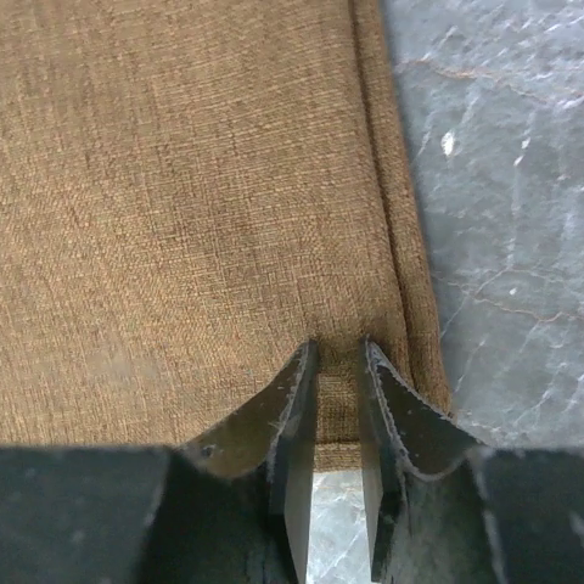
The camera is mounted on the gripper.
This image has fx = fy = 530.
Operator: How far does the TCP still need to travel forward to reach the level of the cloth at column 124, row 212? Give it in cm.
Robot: roughly 3.0 cm
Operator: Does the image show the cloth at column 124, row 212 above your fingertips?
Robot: yes
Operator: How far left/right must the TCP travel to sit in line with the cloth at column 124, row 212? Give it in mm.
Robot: left: 60 mm
